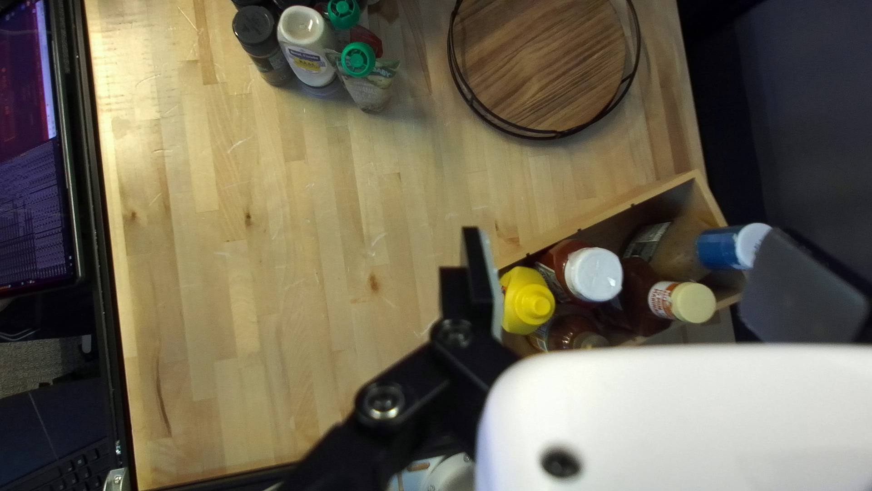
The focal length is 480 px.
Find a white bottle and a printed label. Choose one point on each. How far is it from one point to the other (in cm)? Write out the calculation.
White bottle: at (307, 34), depth: about 47.4 cm
Printed label: at (661, 290), depth: about 44.5 cm
Offset in the image plane: about 42.2 cm
Depth offset = 47.4 - 44.5 = 2.9 cm
Total distance = sqrt(offset in the image plane^2 + depth offset^2) = sqrt(42.2^2 + 2.9^2) = 42.3 cm
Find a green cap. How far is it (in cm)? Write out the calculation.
Position in the image: (359, 55)
Edges: (340, 59), (375, 59)
Size in the image = 375 - 340 = 35 px
Physical size: about 3.4 cm
Distance = focal length * physical size / size in the image = 480 * 3.4 / 35 = 46.6 cm
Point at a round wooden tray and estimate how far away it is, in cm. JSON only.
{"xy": [537, 52], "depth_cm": 60.4}
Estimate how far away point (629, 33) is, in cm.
61.7
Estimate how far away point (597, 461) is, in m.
0.070
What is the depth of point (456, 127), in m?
0.615
